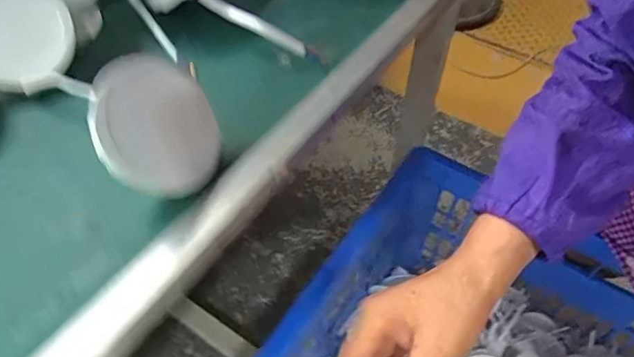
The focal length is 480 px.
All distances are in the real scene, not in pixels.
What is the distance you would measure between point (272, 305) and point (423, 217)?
434mm

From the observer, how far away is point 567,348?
29.72 inches

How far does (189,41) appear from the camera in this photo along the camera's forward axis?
1.153ft

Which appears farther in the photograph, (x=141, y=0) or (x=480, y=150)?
(x=480, y=150)

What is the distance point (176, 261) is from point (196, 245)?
0.52 inches

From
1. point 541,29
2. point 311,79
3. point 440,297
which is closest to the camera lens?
point 440,297

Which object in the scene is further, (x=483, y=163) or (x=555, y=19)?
(x=555, y=19)

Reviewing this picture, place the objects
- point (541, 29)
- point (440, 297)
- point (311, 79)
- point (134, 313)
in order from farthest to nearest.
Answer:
point (541, 29)
point (311, 79)
point (440, 297)
point (134, 313)

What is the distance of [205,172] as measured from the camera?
271mm

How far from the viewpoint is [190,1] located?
1.181ft

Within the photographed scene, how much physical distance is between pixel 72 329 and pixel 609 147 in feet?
1.093

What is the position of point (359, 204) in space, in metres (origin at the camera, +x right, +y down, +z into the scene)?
(0.109, 0.066, 1.235)

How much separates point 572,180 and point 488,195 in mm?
54

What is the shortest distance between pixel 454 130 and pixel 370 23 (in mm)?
1034

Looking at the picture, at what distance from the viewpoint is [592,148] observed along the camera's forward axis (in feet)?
1.037

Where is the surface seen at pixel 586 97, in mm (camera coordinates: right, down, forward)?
(180, -55, 318)

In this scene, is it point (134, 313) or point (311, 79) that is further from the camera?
point (311, 79)

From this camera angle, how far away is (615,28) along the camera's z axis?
0.987 feet

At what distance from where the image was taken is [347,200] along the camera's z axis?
124.2 centimetres

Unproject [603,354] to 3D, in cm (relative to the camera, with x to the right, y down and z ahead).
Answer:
(47.5, 29.1, 78.8)

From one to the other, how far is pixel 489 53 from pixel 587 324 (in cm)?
109.7

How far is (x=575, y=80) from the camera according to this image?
32.5cm

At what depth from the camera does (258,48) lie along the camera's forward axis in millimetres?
363
